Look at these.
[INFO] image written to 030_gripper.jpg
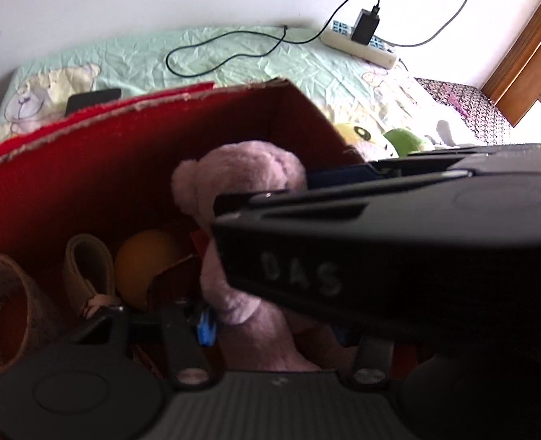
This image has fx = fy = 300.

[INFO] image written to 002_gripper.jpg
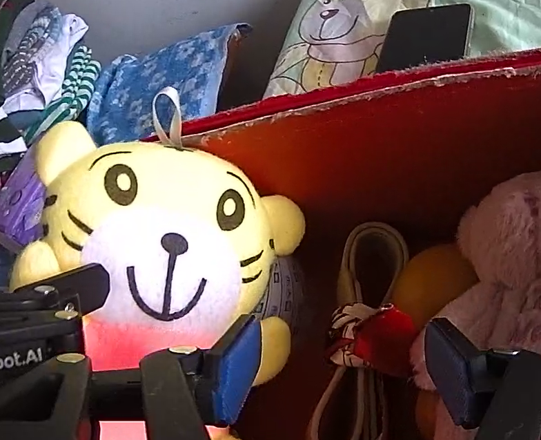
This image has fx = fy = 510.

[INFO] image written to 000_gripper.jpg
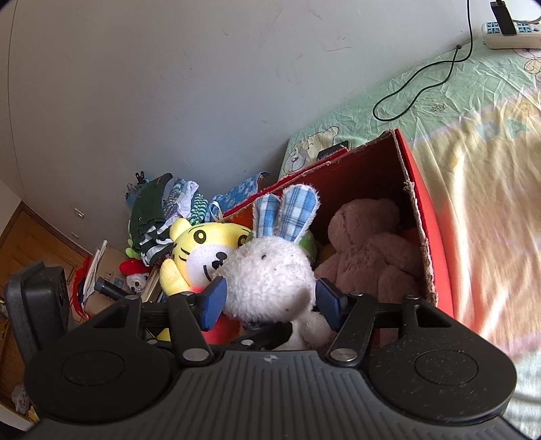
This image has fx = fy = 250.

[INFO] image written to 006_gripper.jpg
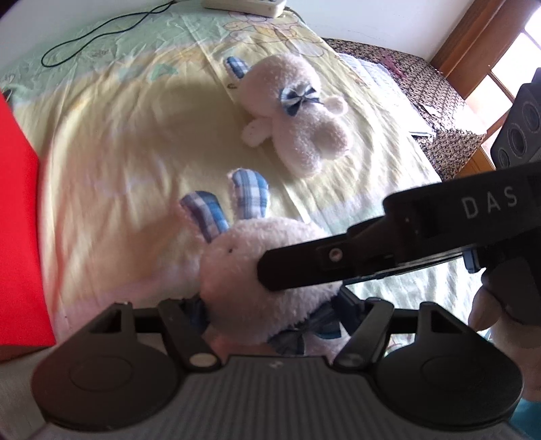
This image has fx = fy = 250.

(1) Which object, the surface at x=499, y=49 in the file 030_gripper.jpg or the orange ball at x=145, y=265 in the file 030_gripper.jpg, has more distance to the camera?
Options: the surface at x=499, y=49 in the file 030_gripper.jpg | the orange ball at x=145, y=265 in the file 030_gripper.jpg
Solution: the surface at x=499, y=49 in the file 030_gripper.jpg
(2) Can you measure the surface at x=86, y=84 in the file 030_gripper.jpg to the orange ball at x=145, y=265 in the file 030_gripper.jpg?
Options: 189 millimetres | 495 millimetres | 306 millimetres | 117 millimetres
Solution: 306 millimetres
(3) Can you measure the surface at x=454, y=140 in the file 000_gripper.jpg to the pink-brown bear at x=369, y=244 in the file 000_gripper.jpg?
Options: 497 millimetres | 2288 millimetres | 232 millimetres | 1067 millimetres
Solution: 232 millimetres
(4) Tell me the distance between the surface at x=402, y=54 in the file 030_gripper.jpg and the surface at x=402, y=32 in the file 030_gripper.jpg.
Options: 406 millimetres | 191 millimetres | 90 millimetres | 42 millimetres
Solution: 90 millimetres
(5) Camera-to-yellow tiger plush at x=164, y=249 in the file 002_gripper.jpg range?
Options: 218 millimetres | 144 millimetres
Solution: 218 millimetres
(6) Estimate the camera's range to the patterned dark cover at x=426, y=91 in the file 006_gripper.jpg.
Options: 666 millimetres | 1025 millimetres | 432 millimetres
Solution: 666 millimetres
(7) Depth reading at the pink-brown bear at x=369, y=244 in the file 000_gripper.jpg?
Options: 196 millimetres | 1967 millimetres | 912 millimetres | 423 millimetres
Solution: 196 millimetres
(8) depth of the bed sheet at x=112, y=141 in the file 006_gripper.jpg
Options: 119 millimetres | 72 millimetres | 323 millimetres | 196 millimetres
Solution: 196 millimetres
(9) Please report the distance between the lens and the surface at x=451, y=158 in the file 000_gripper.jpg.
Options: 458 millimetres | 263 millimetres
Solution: 263 millimetres
